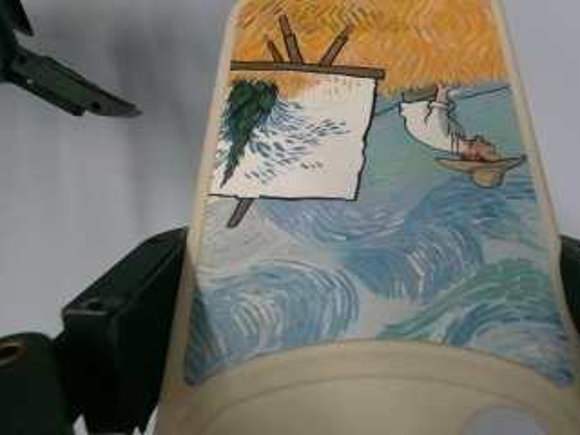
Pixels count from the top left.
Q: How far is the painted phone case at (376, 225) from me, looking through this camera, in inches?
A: 2.8 inches
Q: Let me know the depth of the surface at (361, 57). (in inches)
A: 3.6 inches
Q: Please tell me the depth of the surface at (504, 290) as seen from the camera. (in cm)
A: 6.6 centimetres
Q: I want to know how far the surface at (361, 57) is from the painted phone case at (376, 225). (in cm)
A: 4.4 centimetres
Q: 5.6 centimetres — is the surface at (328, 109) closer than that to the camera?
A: No
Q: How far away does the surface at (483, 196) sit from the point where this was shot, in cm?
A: 7.3 centimetres
